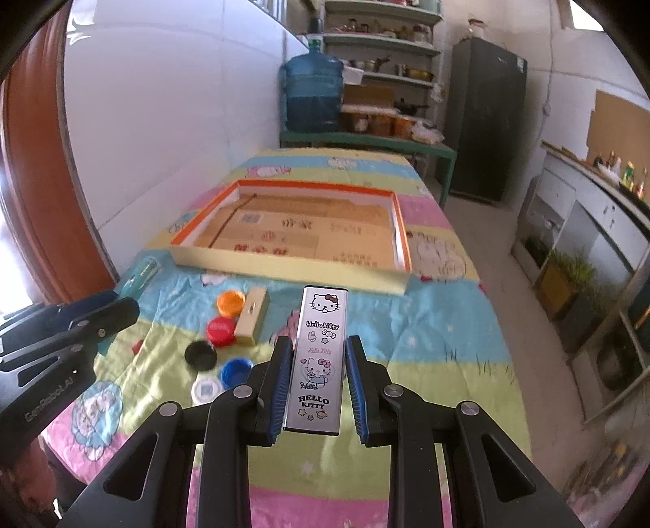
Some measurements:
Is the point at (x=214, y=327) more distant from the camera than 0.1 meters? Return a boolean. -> true
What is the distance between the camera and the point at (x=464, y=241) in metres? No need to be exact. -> 1.35
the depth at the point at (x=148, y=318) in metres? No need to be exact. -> 0.23
